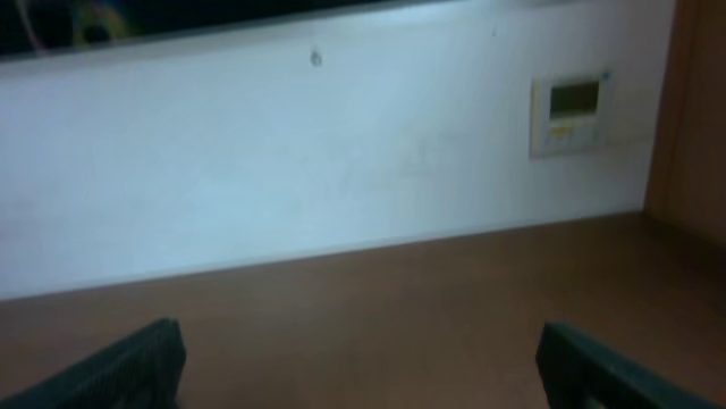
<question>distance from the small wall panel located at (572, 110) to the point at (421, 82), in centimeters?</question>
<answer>Best guess: 25.5 cm.</answer>
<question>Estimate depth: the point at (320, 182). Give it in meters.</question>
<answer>It's roughly 0.643 m from the lens.</answer>
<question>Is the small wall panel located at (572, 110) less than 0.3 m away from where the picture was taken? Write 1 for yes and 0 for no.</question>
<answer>0</answer>
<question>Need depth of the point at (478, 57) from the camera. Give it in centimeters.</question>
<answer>Roughly 58.4 cm.</answer>
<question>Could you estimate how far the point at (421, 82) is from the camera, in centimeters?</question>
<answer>The depth is 59.5 cm.</answer>
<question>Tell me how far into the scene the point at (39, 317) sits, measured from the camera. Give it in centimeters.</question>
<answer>Estimated at 59.9 cm.</answer>
